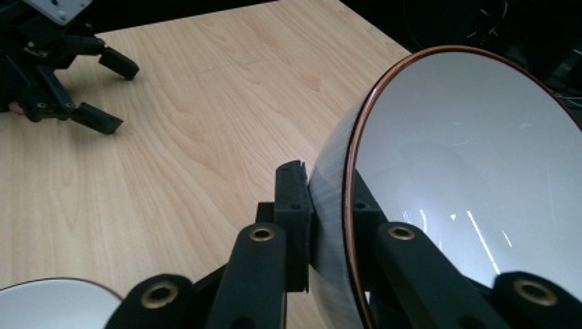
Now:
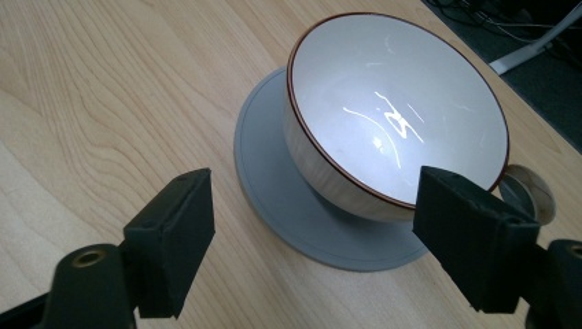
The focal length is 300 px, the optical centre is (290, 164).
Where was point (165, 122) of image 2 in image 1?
hidden
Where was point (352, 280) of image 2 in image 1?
hidden
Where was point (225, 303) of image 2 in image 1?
hidden
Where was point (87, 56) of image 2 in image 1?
[249, 147]
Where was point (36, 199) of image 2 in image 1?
[229, 231]
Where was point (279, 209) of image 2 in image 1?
hidden
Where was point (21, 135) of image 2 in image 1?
[218, 193]
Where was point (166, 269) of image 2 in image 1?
on the gripper
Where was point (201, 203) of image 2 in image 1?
on the gripper
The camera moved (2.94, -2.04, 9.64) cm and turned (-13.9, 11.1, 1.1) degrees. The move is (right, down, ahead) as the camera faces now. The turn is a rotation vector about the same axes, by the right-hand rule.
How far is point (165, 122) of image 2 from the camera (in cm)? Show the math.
Match in image 1: hidden, so can't triangulate
Estimated depth ≈ 18.7 cm
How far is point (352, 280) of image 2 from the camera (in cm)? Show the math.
Match in image 1: hidden, so can't triangulate
Estimated depth ≈ 17.1 cm
